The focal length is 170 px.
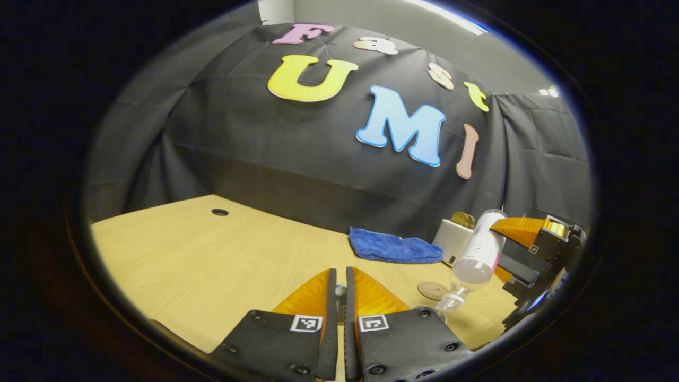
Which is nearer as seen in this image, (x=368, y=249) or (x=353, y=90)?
(x=368, y=249)

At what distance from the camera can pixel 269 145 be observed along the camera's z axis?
22.98 inches

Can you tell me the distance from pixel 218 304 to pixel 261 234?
29.6cm

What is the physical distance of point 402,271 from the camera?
41.1cm

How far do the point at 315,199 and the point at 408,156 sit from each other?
42.7 centimetres

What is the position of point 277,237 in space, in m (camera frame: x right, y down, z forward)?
(-0.172, 0.123, 0.443)

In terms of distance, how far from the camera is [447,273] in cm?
42.8

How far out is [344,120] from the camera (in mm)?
604

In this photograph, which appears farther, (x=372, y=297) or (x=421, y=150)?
(x=421, y=150)

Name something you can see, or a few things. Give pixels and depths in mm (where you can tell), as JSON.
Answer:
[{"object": "bottle", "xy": [477, 254]}, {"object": "white box", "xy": [450, 236], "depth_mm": 544}, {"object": "folded blue cloth", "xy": [395, 247], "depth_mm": 541}, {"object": "wooden table", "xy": [212, 265], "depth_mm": 218}, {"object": "coaster", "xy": [432, 290], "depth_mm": 311}]

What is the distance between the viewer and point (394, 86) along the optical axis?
60.4 centimetres

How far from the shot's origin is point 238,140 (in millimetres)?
564

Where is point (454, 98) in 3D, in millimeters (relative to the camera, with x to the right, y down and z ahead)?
(665, -655, 638)

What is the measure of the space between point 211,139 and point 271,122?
29.6 cm

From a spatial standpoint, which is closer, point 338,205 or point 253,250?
point 253,250

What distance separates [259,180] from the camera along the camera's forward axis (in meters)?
0.601

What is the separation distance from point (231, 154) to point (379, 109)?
25.55 inches

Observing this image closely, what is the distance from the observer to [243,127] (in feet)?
1.824
